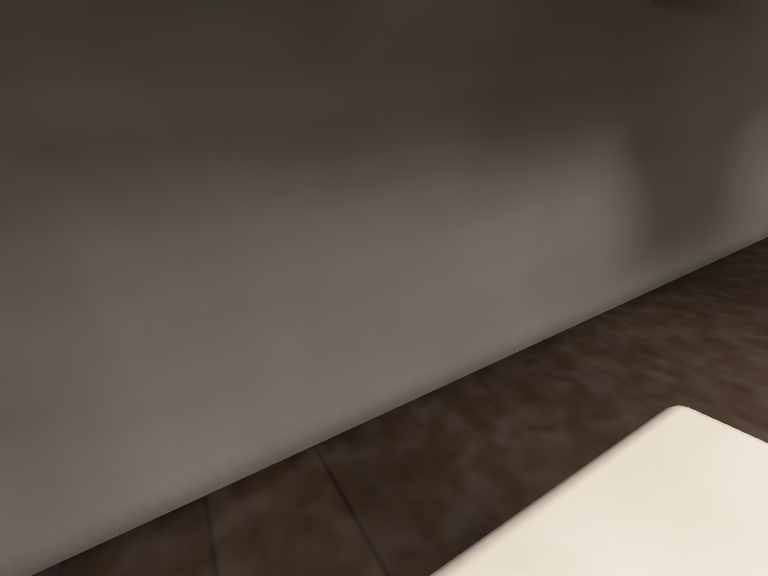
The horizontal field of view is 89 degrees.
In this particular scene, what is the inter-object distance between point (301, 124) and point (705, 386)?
647mm

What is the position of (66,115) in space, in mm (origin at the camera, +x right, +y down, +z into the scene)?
(-261, -142, 319)

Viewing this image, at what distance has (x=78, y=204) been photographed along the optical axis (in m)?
0.338

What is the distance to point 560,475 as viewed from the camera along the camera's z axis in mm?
442

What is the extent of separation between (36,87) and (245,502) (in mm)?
448

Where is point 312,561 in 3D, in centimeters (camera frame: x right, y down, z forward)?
(-7.0, 26.8, 38.0)

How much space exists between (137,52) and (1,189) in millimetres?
157

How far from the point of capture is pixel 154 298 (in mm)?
386

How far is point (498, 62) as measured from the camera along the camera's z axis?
0.512 m

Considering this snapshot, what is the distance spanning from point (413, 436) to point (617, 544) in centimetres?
39.0

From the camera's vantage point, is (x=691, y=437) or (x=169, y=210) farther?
(x=169, y=210)

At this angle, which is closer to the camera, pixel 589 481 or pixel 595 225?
pixel 589 481

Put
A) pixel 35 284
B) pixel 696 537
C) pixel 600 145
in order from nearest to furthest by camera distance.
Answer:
pixel 696 537 → pixel 35 284 → pixel 600 145

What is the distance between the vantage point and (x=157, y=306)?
38.9 cm

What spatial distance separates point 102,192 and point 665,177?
0.933 m

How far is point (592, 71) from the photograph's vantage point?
601 millimetres

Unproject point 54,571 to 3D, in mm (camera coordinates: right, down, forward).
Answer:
(-338, 291, 399)

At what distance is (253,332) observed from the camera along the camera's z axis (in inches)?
17.52

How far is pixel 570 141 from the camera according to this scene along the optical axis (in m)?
0.618

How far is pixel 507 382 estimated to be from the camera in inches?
24.14

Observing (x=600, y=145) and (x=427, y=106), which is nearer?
(x=427, y=106)

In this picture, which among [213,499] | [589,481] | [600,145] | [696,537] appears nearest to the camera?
[696,537]

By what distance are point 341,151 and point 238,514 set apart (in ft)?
1.400
